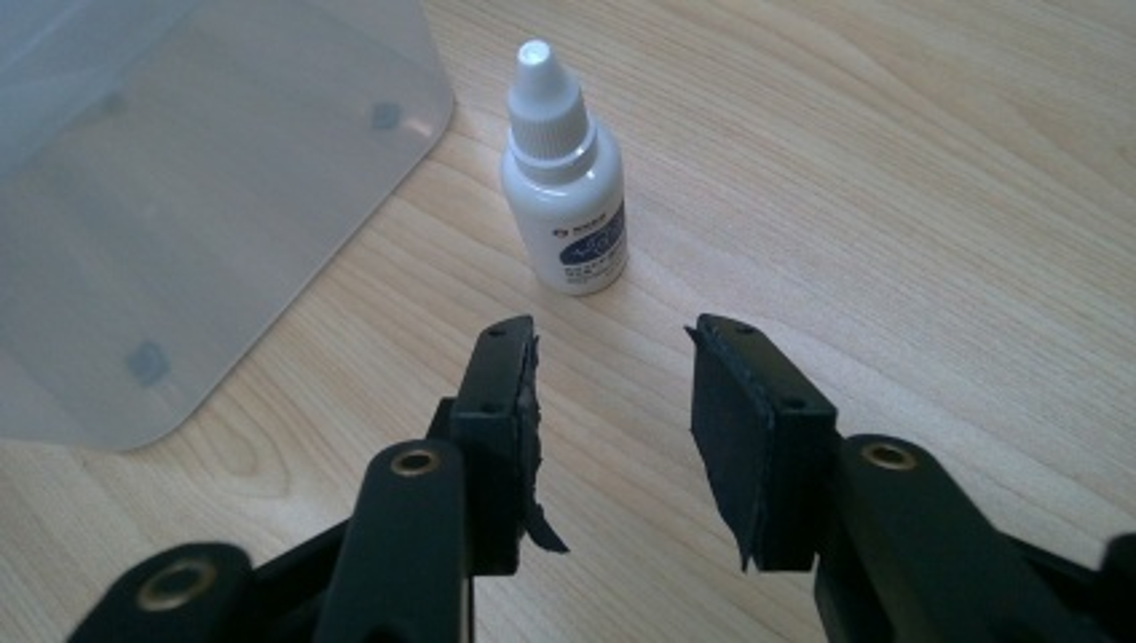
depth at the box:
14.0 cm
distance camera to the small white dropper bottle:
13.2 cm
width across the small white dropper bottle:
2.9 cm
